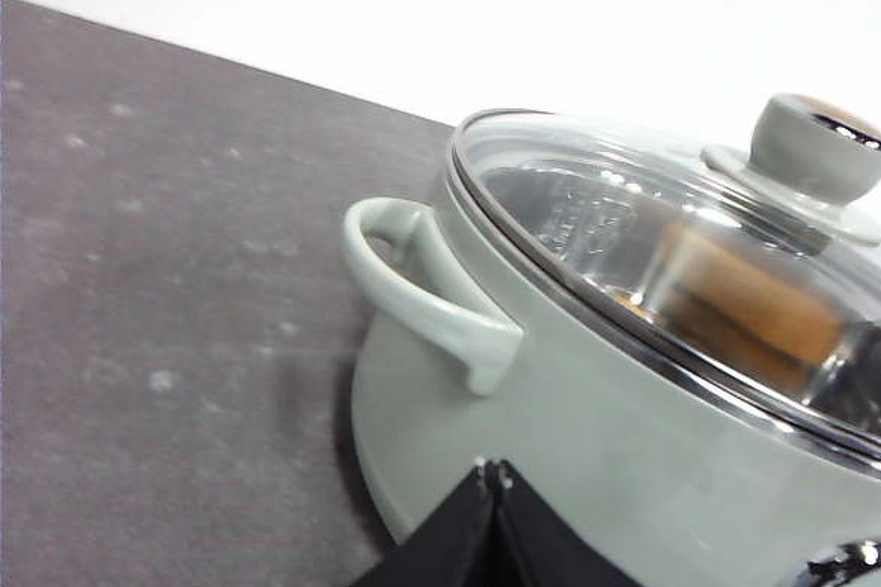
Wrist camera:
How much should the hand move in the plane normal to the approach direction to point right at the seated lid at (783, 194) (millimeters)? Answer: Go 99 millimeters to the right and 38 millimeters up.
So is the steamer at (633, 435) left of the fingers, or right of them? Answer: My answer: right.
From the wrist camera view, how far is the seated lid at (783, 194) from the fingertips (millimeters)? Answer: Something like 161 millimeters.
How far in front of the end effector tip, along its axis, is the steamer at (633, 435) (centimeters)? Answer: 4.8 centimeters or so.
